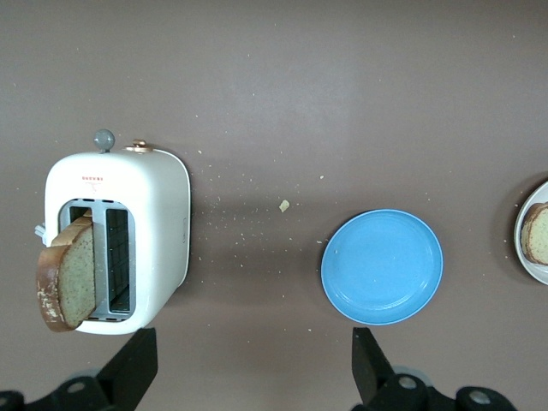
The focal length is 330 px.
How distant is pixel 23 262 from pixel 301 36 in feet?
1.896

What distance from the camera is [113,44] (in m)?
0.487

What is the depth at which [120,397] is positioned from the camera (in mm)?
115

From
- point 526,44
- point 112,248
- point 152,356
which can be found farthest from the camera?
point 526,44

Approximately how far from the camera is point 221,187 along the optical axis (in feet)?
1.736

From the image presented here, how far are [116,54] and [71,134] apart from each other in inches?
5.60

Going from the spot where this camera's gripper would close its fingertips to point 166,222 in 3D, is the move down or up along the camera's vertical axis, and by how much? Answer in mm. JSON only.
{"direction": "up", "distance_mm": 46}

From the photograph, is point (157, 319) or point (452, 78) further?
point (157, 319)

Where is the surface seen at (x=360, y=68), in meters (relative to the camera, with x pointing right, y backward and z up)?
(0.125, -0.497, 0.213)

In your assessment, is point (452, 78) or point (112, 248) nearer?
point (112, 248)

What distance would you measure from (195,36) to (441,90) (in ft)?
1.244

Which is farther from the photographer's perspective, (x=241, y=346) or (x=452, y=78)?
(x=241, y=346)

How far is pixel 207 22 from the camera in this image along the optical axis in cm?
48.3

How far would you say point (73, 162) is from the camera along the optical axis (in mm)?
364

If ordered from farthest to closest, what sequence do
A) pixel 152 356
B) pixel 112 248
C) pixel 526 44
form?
pixel 526 44 > pixel 112 248 > pixel 152 356

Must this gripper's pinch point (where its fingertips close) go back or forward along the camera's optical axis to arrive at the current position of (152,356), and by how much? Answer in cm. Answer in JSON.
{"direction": "back", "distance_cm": 1.9}

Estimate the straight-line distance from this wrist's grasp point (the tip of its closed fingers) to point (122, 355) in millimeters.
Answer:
63

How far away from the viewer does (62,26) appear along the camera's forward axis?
0.482 metres

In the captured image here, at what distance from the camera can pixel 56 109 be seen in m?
0.504

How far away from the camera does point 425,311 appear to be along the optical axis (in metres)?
0.573

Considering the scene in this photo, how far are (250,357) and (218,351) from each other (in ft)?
0.187

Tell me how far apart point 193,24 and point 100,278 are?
0.376m

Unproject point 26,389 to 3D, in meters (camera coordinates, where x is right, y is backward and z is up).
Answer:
(-0.451, -0.595, -0.325)

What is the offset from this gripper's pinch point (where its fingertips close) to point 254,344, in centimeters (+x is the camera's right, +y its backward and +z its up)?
(-2.8, -41.8, -17.6)

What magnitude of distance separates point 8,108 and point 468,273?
783 mm

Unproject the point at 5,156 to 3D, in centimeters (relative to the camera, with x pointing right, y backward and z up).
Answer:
(-42.6, -51.6, 8.3)

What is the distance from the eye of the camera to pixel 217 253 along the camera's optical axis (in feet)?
1.803
